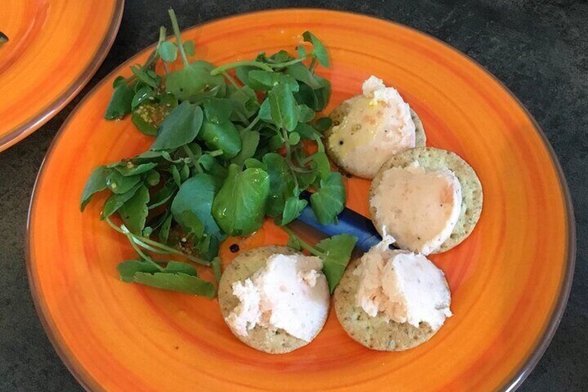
1. is the salad stem near (153,243) further away than 700 millimetres from cam
Answer yes or no.
no
2. From the salad stem near (153,243), how far is the watercress leaf near (176,283)? Roughly is fine. Write numbers in words.
twenty-six millimetres
3. distance from camera to the white pâté spread near (283,297)? Roughly is fine. Write numbers in words.
four hundred forty-one millimetres
4. Camera-to-spot at pixel (215,207) range? Roughly is fine. Write numbers in words.
four hundred fifty-four millimetres
5. what is distance of the orange plate rim near (557,166) to the camera
Roughly is fine. Write numbers in words.
four hundred sixty-six millimetres
